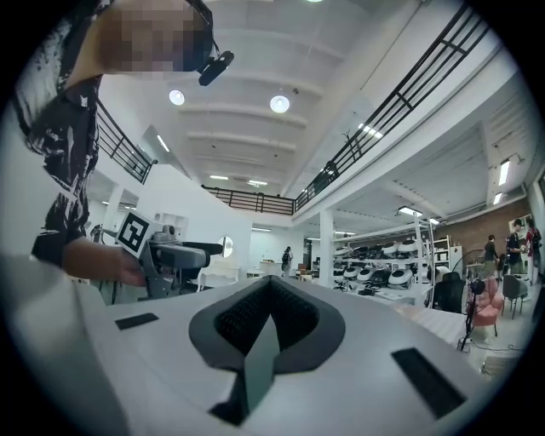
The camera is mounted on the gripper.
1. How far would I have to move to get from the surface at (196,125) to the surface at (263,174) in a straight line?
About 4.73 metres
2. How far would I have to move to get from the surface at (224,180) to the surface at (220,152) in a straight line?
About 2.52 metres
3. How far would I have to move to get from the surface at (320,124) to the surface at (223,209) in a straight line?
About 4.37 metres
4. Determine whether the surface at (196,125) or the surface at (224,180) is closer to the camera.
The surface at (196,125)
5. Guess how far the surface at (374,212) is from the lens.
About 3.68 metres
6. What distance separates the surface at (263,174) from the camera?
About 8.13 metres
